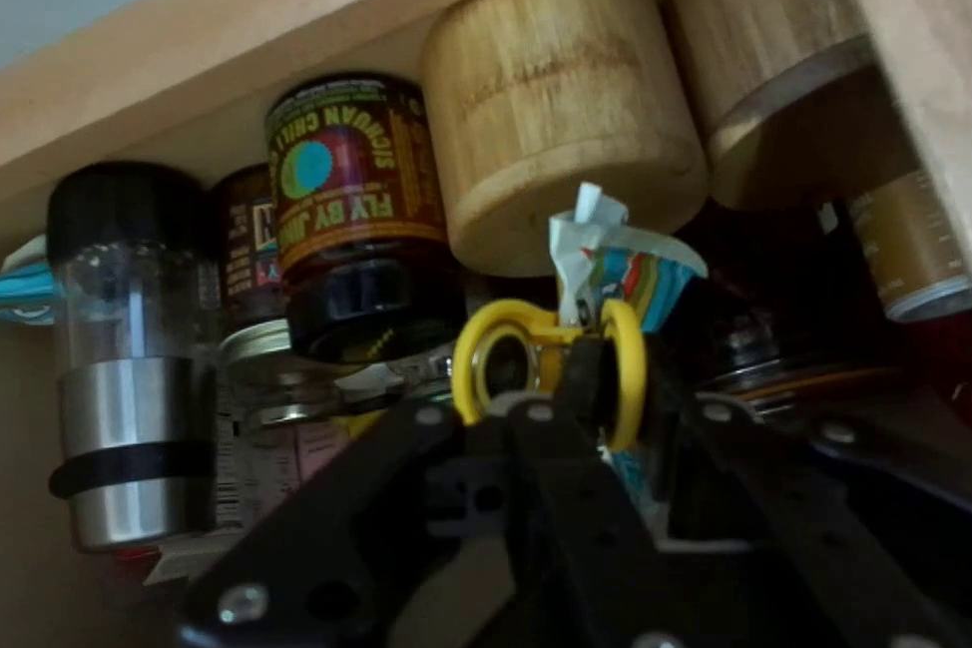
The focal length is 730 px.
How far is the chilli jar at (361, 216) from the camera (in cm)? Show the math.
Physical span ≈ 10.5 cm
Edges: (339, 73), (384, 361)
Span in pixels = √((384 - 339)² + (361 - 73)²) = 291 px
Depth = focal length × physical span / span in pixels = 730 × 10.5 / 291 = 26.3 cm
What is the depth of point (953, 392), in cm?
38.4
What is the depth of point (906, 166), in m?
0.27
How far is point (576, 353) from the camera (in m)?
0.15
